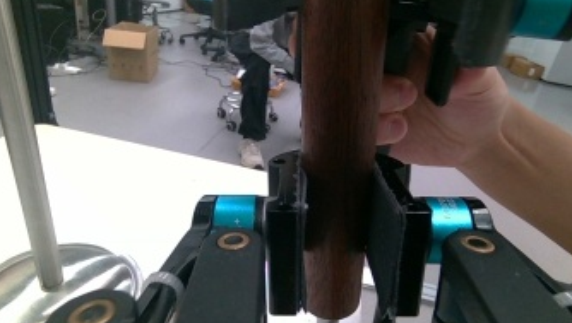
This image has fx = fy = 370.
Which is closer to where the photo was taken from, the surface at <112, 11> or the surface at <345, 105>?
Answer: surface at <345, 105>
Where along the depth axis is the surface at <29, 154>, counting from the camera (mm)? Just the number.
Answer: 275
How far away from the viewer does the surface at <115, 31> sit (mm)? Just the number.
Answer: 2704
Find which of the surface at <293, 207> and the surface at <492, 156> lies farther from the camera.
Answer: surface at <492, 156>
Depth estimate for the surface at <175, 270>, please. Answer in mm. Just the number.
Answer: 67
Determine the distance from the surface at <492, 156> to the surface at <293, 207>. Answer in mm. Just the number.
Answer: 197
